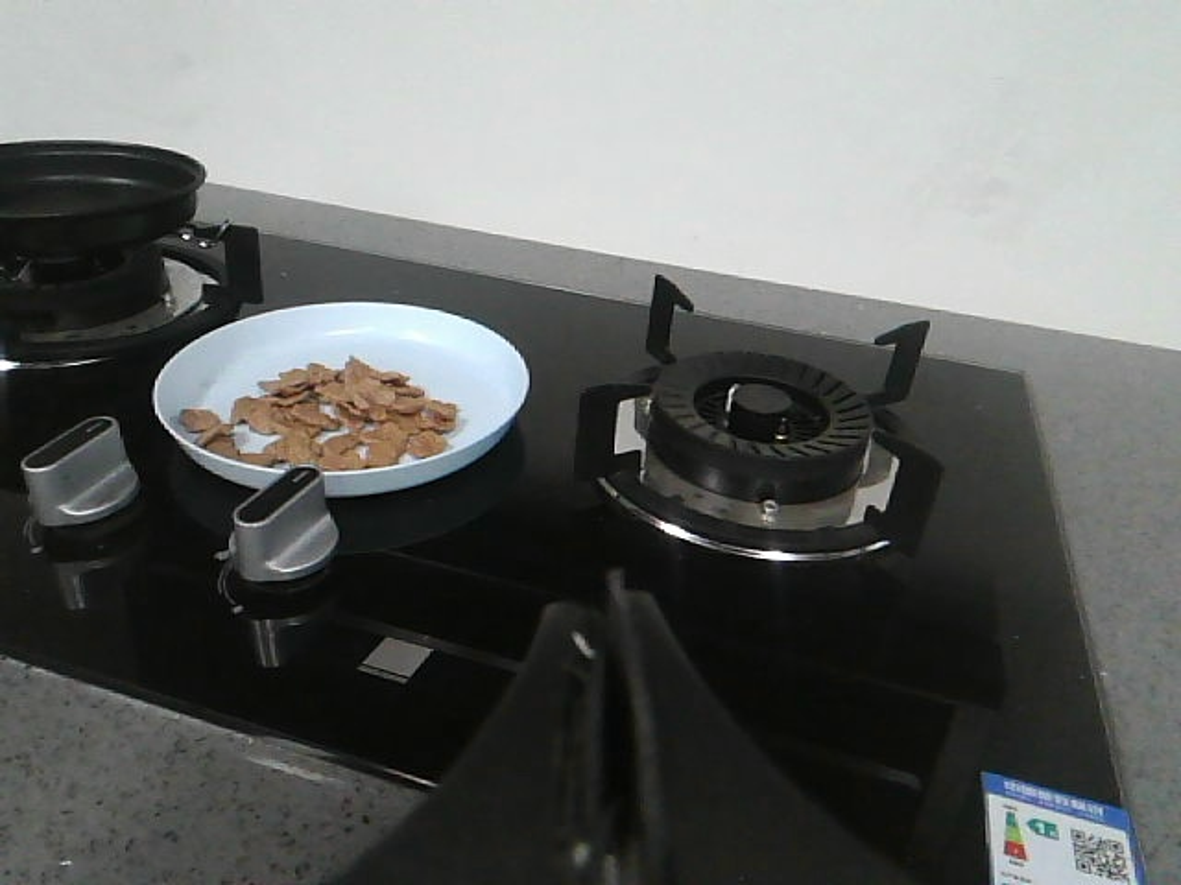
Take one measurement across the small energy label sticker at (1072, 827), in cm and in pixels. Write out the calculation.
Actual size ~ 4.9 cm
Opposite edges: (984, 827), (1133, 827)
Size in pixels = 1133 - 984 = 149 px
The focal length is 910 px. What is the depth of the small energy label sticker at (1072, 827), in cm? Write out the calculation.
Distance from the camera = focal length * actual size / size in pixels = 910 * 4.9 / 149 = 29.9 cm
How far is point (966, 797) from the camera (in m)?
0.298
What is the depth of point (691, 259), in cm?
73.4
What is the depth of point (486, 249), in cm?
71.9
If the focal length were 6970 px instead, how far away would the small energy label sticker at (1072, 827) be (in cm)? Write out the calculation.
Distance from the camera = focal length * actual size / size in pixels = 6970 * 4.9 / 149 = 229.2 cm
